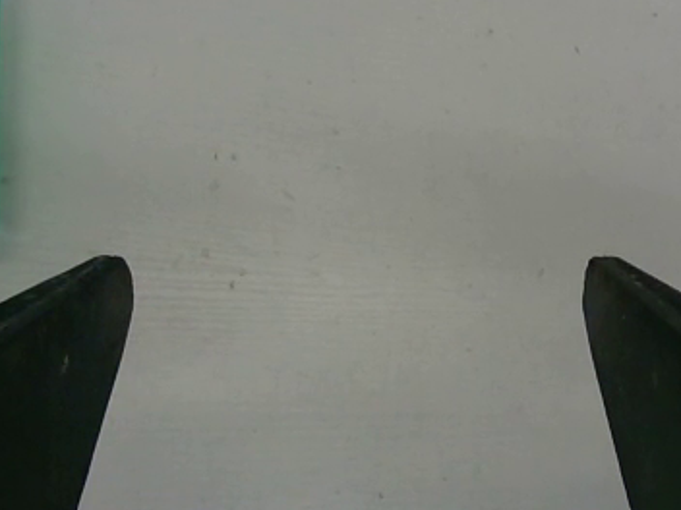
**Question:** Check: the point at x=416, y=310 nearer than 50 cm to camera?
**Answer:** yes

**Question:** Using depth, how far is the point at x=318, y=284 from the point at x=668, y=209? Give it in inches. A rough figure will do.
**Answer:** about 9 in

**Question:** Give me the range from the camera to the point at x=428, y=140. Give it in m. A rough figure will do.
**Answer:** about 0.39 m

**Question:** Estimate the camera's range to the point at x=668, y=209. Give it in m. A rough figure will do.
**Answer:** about 0.44 m

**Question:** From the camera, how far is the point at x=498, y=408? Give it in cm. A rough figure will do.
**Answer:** about 37 cm

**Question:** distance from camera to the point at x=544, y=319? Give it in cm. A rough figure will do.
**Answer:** about 39 cm

